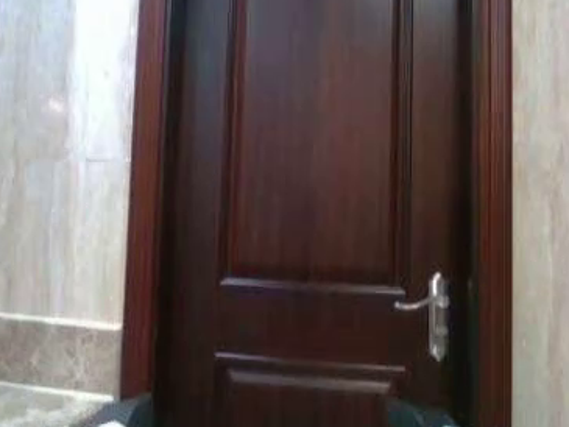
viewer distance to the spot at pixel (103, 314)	116 centimeters
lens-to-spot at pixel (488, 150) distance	115 centimeters
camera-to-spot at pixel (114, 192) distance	120 centimeters
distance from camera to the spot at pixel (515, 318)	111 centimeters
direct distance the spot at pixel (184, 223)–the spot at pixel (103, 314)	26 centimeters
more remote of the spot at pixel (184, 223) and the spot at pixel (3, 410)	The spot at pixel (184, 223)
